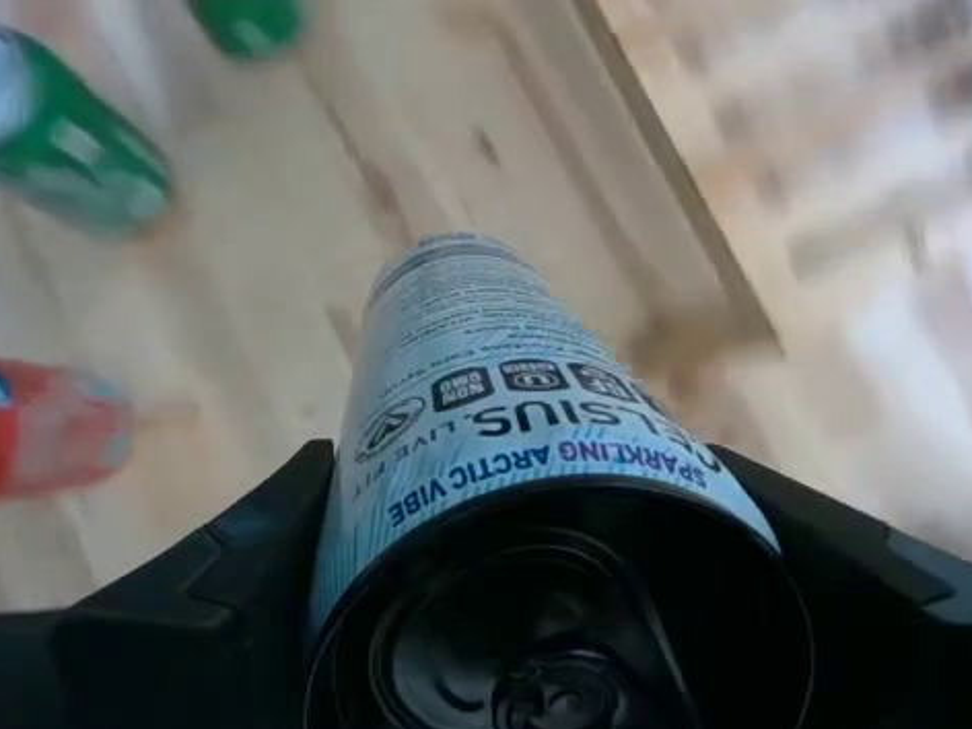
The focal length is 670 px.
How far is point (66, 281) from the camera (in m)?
0.380
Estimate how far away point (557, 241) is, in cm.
39.1
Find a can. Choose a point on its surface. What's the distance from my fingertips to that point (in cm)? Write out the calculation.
Where the fingertips would meet: at (544, 479), depth: about 10.9 cm
Can: at (1, 110), depth: about 26.5 cm
Ahead = object depth - fingertip depth = 26.5 - 10.9 = 15.6 cm
Right of the fingertips: about -20.2 cm
Down from the fingertips: about -12.0 cm
Total distance = sqrt(ahead^2 + right^2 + down^2) = sqrt(15.6^2 + (-20.2)^2 + (-12.0)^2) = 28.2 cm
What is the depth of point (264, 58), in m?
0.391
